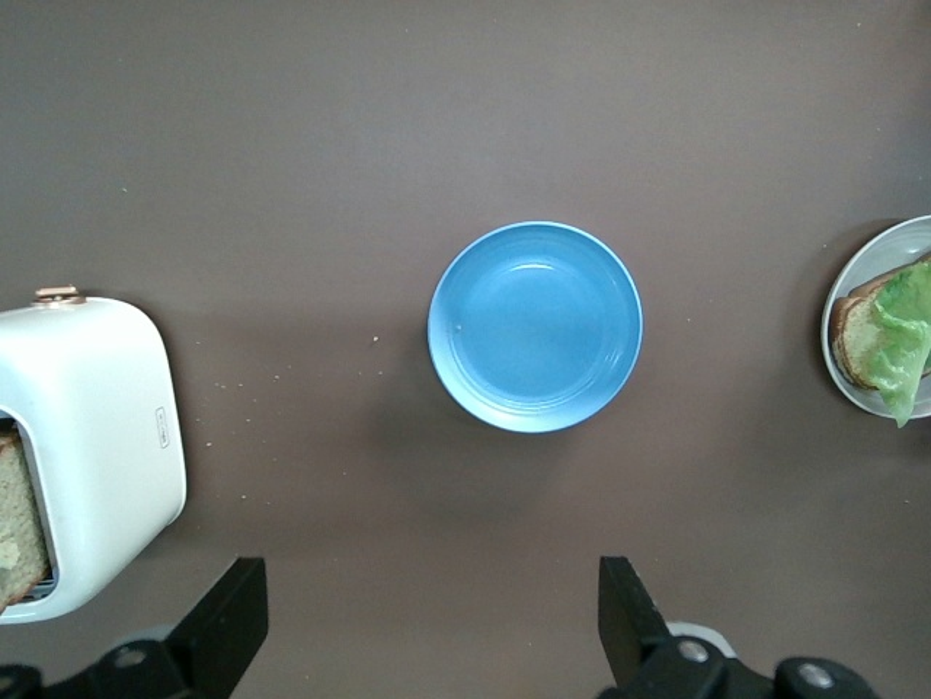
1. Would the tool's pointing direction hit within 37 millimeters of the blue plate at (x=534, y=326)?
No.
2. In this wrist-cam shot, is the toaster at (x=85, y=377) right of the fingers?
No.
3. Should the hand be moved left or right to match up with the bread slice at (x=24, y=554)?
left
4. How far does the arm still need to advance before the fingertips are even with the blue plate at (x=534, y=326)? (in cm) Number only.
37.7
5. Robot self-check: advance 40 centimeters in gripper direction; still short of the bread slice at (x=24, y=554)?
No.
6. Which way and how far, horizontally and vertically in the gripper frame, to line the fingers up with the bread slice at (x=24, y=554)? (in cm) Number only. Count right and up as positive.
[-29.6, -9.2]
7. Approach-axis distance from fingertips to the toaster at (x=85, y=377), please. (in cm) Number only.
24.7
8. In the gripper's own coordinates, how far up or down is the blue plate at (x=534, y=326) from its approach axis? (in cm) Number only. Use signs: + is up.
5.7
